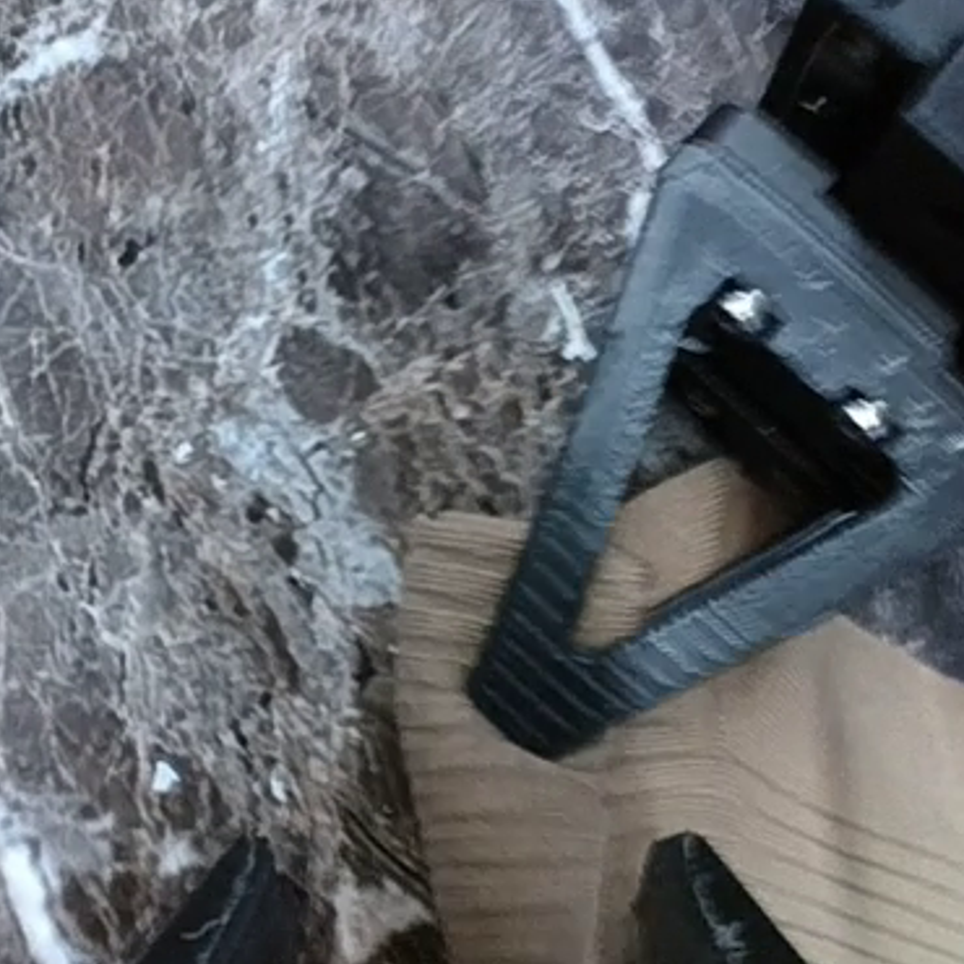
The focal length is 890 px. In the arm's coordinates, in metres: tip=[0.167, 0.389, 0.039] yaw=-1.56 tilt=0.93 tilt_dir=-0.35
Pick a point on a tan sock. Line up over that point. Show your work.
Tan sock: pixel (868, 790)
Spot straight below the gripper: (380, 861)
Gap right in the image ≈ 0.096 m
Gap up in the image ≈ 0.006 m
Image right, in the arm's axes = (cos(yaw), sin(yaw)) = (cos(-1.56), sin(-1.56)) = (0.011, -1.000)
Image up, in the arm's axes = (-sin(yaw), cos(yaw)) = (1.000, 0.011)
Move = gap right × image right + gap up × image up = 0.096 × (0.011, -1.000) + 0.006 × (1.000, 0.011) = (0.007, -0.096) m
Goal = tip + move = (0.167, 0.389) + (0.007, -0.096) = (0.174, 0.293) m
Length of the move = √(0.007² + (-0.096)²) = 0.096 m
Lined up to begin with (within 0.02 m)? 0.096 ≥ 0.02, so no
